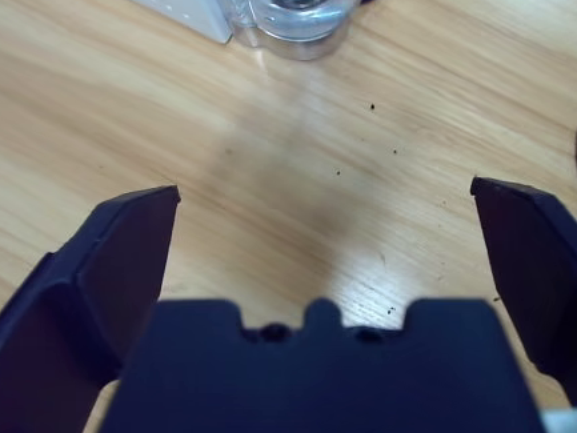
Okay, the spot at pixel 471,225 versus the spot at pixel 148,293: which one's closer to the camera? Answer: the spot at pixel 148,293
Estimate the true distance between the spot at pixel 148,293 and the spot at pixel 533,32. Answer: 11 inches
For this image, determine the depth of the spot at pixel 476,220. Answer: 10 inches
